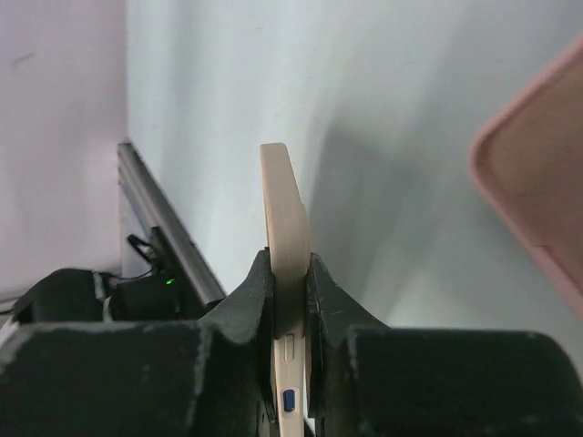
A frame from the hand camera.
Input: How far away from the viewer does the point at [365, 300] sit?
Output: About 7.0 inches.
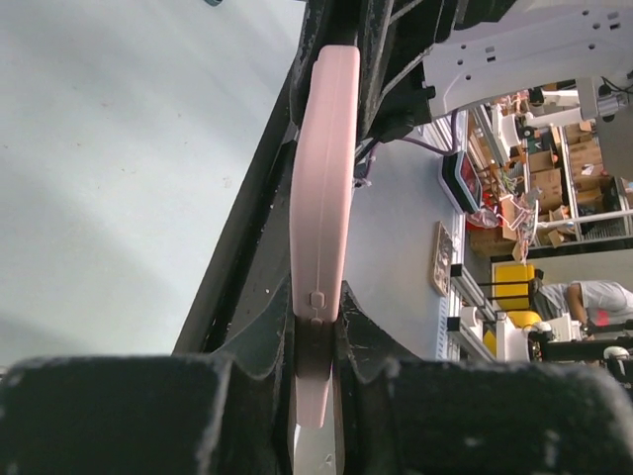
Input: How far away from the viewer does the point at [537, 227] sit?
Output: About 159.5 inches.
